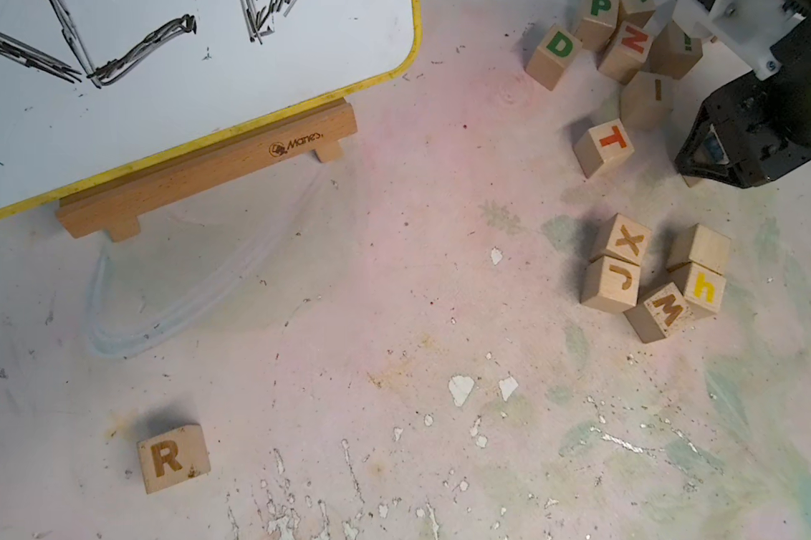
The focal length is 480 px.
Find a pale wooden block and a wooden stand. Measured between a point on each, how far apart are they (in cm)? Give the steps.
Pale wooden block: pixel (602, 148), depth ≈ 37.0 cm
Wooden stand: pixel (104, 208), depth ≈ 29.4 cm
Gap in the image plane ≈ 33.6 cm
Depth gap = 37.0 − 29.4 = 7.6 cm
Total distance = √(gap in the image plane² + depth gap²) = √(33.6² + 7.6²) = 34.4 cm
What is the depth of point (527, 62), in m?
0.413
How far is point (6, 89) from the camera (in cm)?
24.9
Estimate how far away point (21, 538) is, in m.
0.297
